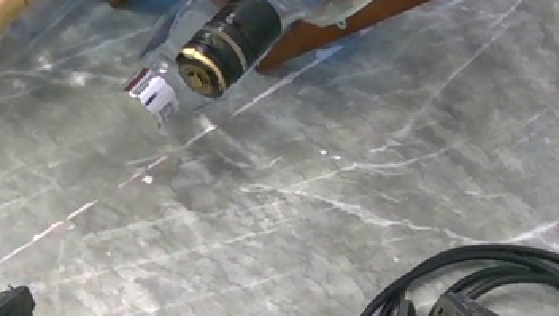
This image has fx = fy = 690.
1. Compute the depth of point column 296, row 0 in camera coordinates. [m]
0.352 metres.
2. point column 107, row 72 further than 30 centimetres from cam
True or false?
True.
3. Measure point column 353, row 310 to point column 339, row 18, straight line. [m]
0.166 metres.
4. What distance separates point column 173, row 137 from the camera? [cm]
49.8 centimetres.
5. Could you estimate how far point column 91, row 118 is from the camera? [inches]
20.4 inches.
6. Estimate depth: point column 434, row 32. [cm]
52.8 centimetres.
